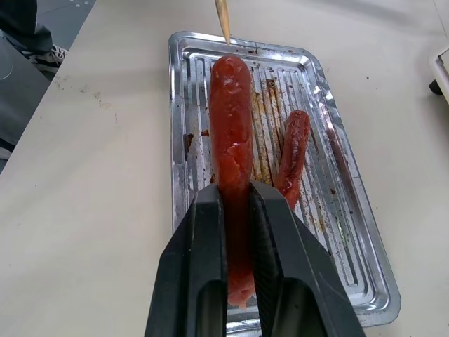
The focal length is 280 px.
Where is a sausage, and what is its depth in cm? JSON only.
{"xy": [233, 151], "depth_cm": 9.0}
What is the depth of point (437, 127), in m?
0.281
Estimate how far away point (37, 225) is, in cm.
16.0
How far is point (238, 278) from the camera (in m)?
0.086
